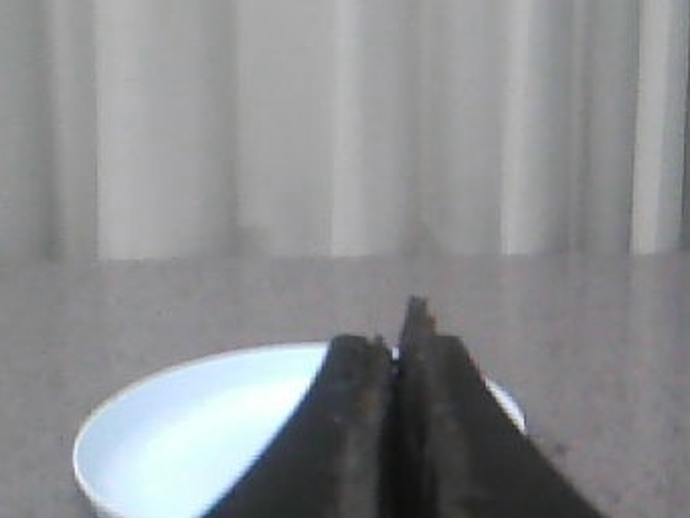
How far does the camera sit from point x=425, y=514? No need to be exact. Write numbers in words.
Nine centimetres

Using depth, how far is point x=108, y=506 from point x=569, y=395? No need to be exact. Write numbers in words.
Twenty-four centimetres

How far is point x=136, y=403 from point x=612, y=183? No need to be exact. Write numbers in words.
Forty-six centimetres

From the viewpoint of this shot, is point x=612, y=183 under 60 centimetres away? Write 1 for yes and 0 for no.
0

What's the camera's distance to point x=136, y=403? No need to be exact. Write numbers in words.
Forty-six centimetres

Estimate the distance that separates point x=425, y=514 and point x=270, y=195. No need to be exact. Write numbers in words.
Sixty-nine centimetres

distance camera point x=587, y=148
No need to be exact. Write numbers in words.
Seventy-seven centimetres

